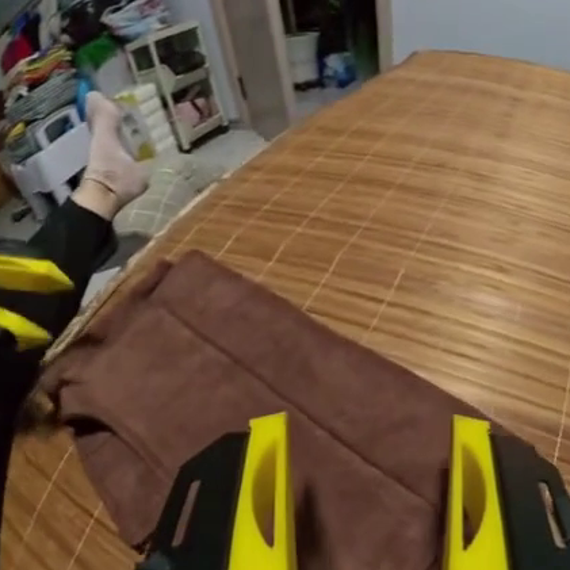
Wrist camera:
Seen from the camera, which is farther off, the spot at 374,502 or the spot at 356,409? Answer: The spot at 356,409
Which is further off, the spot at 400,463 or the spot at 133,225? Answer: The spot at 133,225
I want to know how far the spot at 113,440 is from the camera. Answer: Approx. 310 millimeters
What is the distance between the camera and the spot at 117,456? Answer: Approx. 296 millimeters
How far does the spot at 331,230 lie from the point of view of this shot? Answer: Approx. 464 millimeters
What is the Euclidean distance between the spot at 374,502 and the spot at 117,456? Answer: Approx. 226 millimeters
